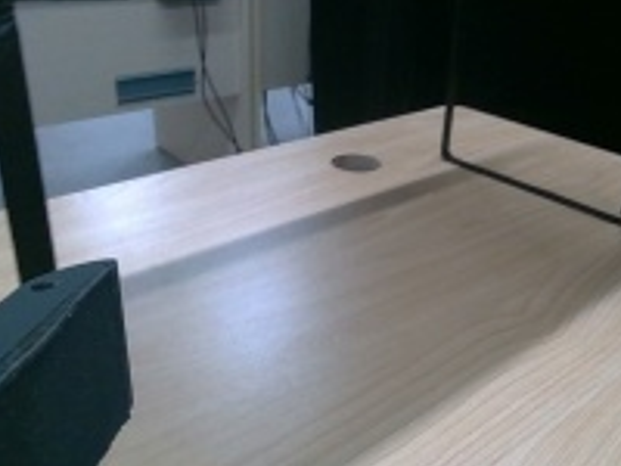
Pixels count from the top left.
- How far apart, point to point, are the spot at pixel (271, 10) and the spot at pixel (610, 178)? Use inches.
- About 57.2 in.
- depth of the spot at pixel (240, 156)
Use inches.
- About 25.9 in.
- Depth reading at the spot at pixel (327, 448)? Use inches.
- About 11.9 in.
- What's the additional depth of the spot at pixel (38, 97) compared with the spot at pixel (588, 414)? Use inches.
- About 51.1 in.
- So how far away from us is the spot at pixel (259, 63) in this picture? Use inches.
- About 75.7 in.
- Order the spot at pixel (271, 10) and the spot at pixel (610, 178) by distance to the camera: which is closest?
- The spot at pixel (610, 178).
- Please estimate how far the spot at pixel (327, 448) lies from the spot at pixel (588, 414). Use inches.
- About 5.2 in.
